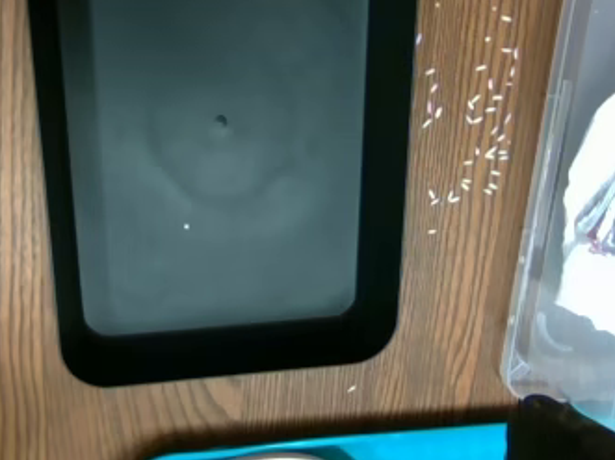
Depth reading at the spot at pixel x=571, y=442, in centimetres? It's roughly 8.6 centimeters from the lens.
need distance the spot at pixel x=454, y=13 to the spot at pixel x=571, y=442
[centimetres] Estimated: 30.9 centimeters.
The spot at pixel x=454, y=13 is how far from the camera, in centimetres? 35.1 centimeters from the camera.
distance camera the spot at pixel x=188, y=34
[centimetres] It's roughly 31.0 centimeters from the lens.
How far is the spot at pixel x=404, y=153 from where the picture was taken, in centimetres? 36.6 centimeters from the camera.
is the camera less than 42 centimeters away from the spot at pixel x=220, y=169 Yes.
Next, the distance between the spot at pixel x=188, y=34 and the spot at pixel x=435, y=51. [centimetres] I'd say 14.2 centimeters.
